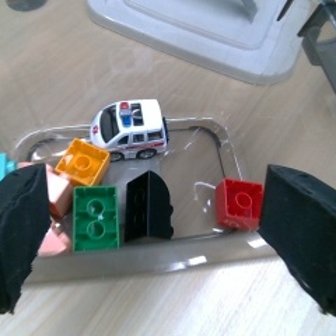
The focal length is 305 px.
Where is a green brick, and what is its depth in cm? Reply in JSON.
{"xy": [95, 217], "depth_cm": 21.7}
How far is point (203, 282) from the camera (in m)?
0.228
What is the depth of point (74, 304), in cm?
22.0
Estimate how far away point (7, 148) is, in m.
0.261
